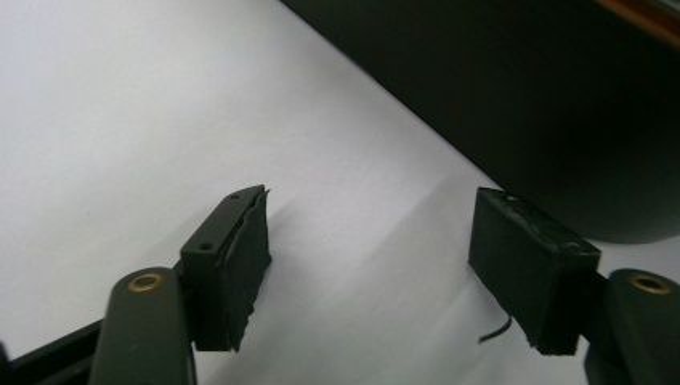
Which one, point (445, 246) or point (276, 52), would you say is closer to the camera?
point (445, 246)

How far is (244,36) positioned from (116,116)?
5.8cm

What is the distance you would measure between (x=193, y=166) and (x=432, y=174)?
0.082 meters

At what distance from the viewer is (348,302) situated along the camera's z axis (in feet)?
0.341

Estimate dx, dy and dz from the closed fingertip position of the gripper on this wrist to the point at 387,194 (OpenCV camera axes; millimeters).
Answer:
(6, -7, 4)

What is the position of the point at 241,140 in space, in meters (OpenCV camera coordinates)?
(-0.035, -0.019, 0.123)

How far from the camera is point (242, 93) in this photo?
13.1 centimetres

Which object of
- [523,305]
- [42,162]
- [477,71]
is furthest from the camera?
[42,162]

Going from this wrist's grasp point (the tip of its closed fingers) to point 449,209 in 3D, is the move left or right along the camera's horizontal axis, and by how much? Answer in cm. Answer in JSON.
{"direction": "right", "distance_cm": 2.7}

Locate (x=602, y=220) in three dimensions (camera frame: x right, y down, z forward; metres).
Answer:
(0.076, 0.008, 0.100)

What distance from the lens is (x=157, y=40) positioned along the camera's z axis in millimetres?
140

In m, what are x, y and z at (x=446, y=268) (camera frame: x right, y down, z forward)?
(0.031, 0.022, 0.102)

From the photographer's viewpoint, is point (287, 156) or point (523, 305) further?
point (287, 156)

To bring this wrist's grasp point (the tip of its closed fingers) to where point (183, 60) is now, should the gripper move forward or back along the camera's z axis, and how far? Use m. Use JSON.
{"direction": "forward", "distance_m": 0.023}

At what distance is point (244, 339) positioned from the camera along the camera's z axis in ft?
0.324

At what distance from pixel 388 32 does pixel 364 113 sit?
0.029 m

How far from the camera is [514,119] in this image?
0.318 ft

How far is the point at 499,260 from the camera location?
8.2cm

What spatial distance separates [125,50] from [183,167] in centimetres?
6.1

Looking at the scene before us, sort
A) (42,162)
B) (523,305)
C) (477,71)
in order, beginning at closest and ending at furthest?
1. (523,305)
2. (477,71)
3. (42,162)

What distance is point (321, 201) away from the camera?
0.116m

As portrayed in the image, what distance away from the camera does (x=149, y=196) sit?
11.4 cm

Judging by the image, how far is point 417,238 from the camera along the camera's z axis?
0.112 m

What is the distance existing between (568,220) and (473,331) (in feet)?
0.147

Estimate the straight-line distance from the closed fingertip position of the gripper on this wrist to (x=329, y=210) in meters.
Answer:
0.013

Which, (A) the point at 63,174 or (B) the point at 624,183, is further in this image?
(A) the point at 63,174
